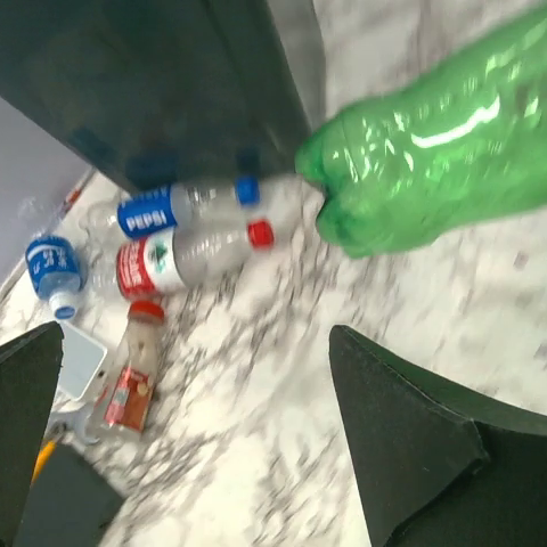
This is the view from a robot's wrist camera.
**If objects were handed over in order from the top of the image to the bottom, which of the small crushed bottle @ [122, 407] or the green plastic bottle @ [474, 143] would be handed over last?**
the small crushed bottle

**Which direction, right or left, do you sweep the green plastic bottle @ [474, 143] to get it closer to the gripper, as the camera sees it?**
left

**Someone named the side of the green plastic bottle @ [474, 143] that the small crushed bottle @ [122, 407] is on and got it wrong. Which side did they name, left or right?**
right

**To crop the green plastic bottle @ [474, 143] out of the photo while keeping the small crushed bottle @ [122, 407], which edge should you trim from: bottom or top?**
top

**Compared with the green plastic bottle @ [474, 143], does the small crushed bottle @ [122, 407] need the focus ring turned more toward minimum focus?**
no

